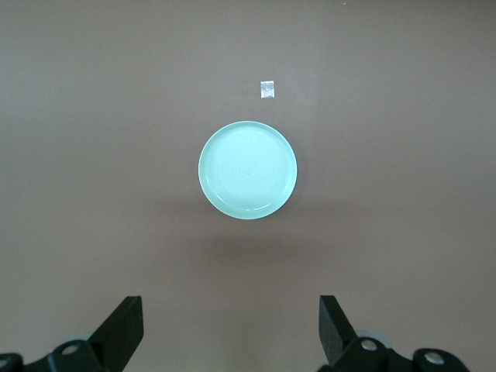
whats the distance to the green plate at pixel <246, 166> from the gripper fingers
Close to 41.8 centimeters.
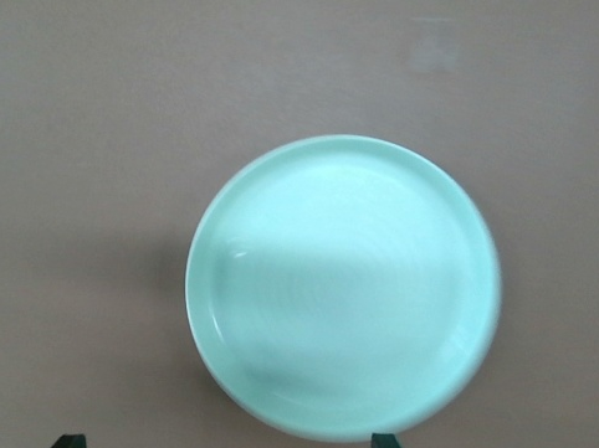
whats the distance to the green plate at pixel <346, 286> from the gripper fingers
Close to 15.6 centimeters.
